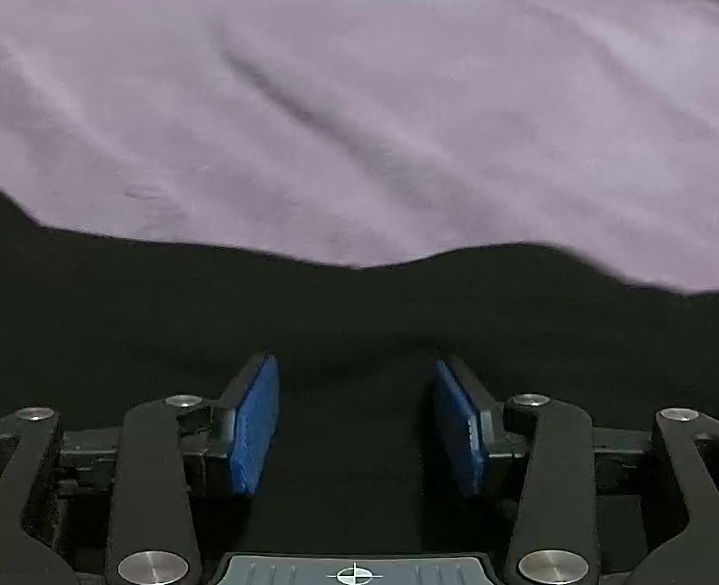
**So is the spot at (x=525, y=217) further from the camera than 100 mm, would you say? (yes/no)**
Yes.

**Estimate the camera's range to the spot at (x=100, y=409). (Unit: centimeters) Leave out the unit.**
14.1

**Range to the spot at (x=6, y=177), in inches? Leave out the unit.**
8.8

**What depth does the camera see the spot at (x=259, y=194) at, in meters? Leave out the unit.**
0.234

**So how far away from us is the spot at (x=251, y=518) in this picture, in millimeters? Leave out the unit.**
134

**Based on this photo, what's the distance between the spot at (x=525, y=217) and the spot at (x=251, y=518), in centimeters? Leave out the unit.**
15.7

